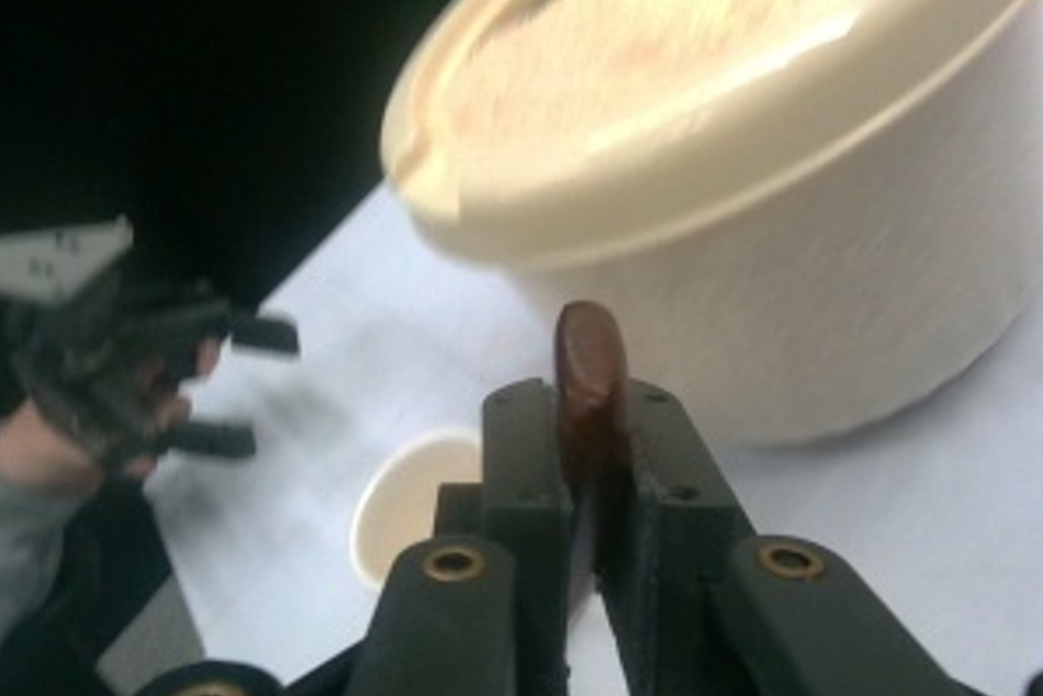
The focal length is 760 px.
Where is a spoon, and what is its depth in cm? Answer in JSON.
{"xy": [589, 365], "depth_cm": 9.0}
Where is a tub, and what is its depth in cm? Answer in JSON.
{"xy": [782, 204], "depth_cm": 17.7}
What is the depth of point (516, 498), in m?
0.080
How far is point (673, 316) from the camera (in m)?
0.209
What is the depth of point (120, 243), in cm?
36.9
